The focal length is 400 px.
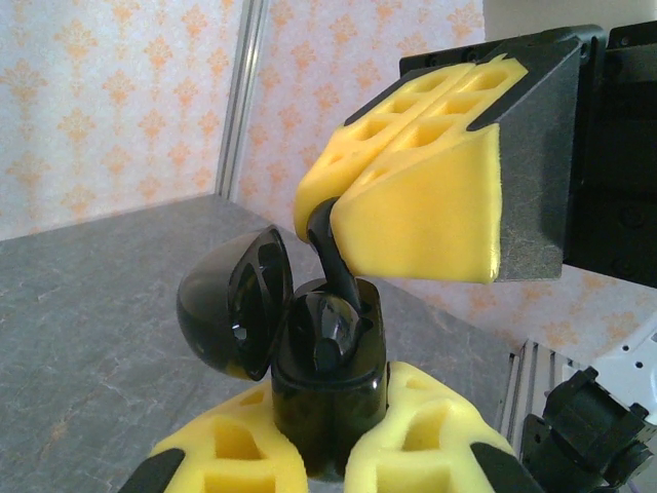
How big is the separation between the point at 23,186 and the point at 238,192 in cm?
45.4

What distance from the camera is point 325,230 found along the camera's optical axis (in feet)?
0.282

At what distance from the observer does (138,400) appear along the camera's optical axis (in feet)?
1.363

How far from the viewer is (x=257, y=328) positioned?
0.071 metres

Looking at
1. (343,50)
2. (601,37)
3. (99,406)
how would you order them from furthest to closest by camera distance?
(343,50), (99,406), (601,37)

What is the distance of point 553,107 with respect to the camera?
0.089 metres

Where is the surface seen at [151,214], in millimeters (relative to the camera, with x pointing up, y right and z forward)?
(64, -332, 776)

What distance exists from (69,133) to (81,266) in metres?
0.213

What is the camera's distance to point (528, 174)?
0.288 ft

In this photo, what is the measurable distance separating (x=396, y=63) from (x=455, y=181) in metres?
0.721

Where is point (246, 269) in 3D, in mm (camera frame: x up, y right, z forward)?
(-4, -14, 74)

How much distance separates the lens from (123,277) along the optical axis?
584 millimetres

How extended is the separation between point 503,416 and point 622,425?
196 mm

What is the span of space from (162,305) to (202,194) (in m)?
0.430

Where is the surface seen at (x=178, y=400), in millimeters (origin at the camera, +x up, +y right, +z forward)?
(-163, -155, 428)

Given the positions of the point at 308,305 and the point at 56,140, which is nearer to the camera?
the point at 308,305

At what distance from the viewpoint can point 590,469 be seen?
0.391 meters

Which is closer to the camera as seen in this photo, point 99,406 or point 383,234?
point 383,234

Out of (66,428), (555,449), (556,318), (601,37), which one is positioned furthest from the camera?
(556,318)

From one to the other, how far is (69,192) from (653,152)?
754 millimetres

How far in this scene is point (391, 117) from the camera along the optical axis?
106 mm

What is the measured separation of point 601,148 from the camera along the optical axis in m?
0.110

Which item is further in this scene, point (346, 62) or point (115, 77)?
point (346, 62)
